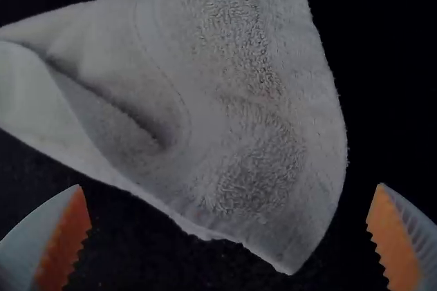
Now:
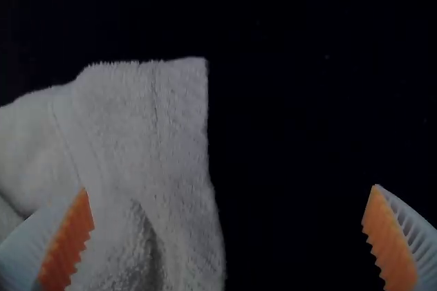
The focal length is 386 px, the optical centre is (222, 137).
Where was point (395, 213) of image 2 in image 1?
on the gripper
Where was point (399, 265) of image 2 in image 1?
on the gripper
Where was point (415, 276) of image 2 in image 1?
on the gripper
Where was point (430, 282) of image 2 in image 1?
on the gripper
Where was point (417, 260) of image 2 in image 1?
on the gripper
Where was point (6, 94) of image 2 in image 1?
out of view
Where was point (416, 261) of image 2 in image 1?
on the gripper
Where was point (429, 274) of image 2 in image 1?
on the gripper
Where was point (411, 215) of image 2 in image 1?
on the gripper
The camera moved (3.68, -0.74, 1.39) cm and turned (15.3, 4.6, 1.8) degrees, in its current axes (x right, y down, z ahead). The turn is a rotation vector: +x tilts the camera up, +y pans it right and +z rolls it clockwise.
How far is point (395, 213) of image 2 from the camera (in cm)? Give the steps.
Same point in image 1: it moves with the camera, so can't triangulate
Depth: about 10.6 cm
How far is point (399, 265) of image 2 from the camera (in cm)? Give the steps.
Same point in image 1: it moves with the camera, so can't triangulate
Depth: about 9.4 cm
